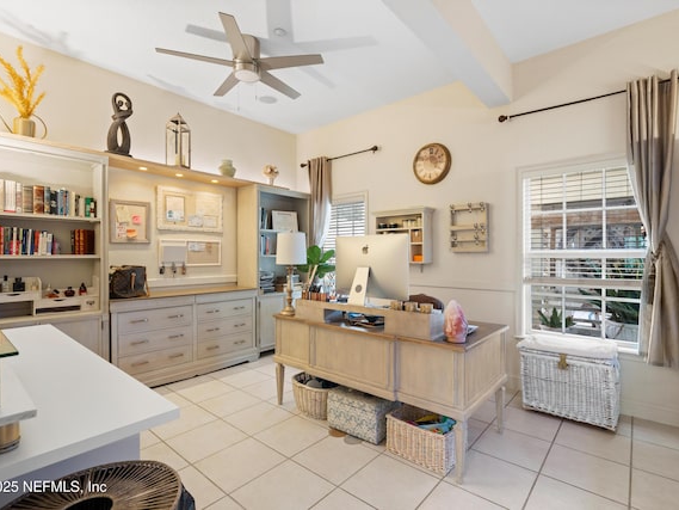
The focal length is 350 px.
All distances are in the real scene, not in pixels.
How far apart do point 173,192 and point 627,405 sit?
4.88 m

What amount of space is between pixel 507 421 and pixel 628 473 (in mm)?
812

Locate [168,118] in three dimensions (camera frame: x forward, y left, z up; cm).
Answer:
(417, 196, 157)

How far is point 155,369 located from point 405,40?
388cm

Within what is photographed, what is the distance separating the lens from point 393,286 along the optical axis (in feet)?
7.86

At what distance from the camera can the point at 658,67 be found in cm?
261

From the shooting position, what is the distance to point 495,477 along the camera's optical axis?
6.79 feet

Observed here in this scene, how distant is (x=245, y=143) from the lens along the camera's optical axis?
191 inches

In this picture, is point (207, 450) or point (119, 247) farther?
point (119, 247)

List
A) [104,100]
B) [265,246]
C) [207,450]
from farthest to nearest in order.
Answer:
[265,246] → [104,100] → [207,450]

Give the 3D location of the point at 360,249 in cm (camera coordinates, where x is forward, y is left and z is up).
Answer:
(257, -16, 4)

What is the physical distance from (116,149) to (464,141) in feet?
11.4

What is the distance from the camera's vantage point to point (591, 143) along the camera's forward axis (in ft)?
9.53

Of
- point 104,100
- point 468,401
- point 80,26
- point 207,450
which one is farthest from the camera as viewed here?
point 104,100

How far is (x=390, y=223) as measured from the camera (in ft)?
13.8

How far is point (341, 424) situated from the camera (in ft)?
8.55

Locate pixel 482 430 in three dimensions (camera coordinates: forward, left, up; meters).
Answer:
(2.61, -1.08, -1.32)

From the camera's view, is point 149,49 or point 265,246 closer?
point 149,49

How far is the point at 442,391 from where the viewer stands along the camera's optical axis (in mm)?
2079

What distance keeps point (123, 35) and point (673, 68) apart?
4.43 metres

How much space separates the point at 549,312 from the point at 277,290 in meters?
3.19

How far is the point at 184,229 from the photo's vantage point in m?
4.26

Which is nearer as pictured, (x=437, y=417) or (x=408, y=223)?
(x=437, y=417)
